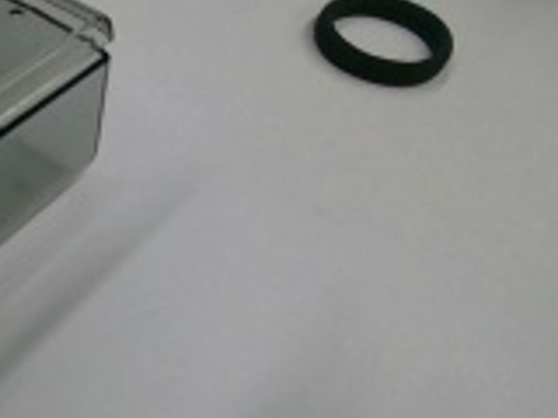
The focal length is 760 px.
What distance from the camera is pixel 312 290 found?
7.89 inches

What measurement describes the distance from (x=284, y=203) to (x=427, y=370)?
5.9cm

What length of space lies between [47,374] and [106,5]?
14.7 centimetres

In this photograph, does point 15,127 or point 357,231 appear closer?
point 15,127

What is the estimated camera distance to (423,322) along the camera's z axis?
0.202 metres

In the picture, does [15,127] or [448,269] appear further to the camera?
[448,269]

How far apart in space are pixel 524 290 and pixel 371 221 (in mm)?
44

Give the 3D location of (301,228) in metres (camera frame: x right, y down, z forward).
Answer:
(0.005, 0.005, 0.214)

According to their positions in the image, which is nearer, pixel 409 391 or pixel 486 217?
pixel 409 391

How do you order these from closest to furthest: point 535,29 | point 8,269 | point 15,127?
point 15,127
point 8,269
point 535,29

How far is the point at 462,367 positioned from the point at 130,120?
0.374 feet

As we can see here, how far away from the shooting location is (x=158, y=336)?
178 mm

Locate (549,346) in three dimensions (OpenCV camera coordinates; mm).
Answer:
(67, 35, 208)

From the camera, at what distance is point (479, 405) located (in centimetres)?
19.0

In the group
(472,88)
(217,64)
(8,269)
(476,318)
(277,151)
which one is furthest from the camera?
(472,88)

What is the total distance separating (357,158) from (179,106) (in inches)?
2.22

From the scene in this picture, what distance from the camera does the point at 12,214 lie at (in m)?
0.167

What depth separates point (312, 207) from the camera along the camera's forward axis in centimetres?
22.1

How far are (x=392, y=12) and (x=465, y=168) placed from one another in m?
0.074

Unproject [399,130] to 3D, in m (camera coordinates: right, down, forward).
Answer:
(0.036, -0.025, 0.253)

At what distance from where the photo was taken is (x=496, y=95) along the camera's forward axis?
278 mm

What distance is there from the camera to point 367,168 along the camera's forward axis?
237 millimetres

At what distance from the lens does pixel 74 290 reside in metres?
0.180
